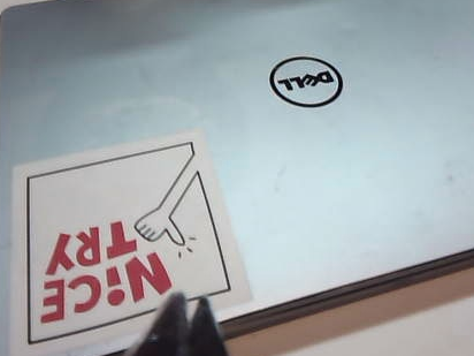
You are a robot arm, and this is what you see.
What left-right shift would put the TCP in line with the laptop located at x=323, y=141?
Right by 4.9 centimetres
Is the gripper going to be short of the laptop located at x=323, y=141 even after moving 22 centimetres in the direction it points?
No
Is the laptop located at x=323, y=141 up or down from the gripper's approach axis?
Down
